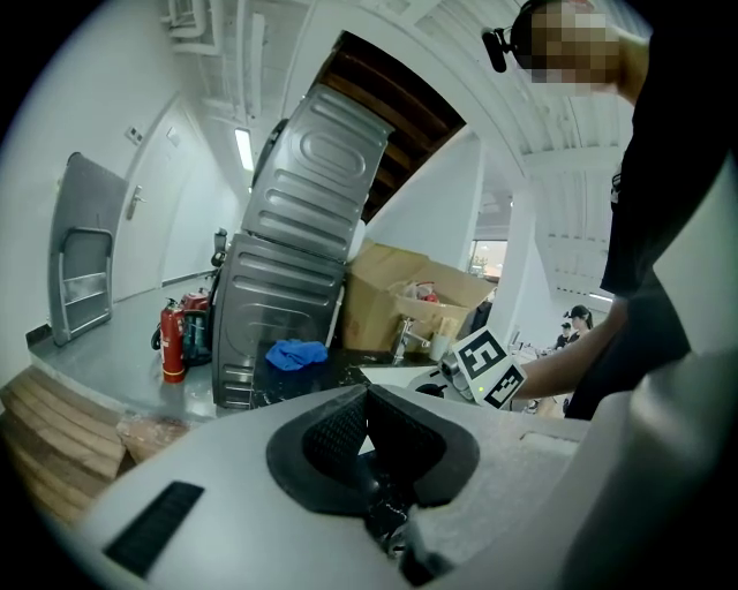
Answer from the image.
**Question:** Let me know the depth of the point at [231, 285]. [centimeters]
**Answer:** roughly 59.3 cm

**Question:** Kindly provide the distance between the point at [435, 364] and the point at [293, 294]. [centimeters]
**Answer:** roughly 69.3 cm

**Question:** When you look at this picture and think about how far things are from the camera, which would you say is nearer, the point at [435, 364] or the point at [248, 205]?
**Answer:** the point at [248, 205]

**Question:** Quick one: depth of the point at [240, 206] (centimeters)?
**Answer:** roughly 330.4 cm

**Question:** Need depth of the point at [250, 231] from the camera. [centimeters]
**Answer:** roughly 58.5 cm

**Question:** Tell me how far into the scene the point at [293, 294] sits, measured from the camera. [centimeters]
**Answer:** roughly 72.2 cm

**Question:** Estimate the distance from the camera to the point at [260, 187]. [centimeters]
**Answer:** roughly 55.8 cm

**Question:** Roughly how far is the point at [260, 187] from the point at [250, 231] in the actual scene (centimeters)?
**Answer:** roughly 18.0 cm

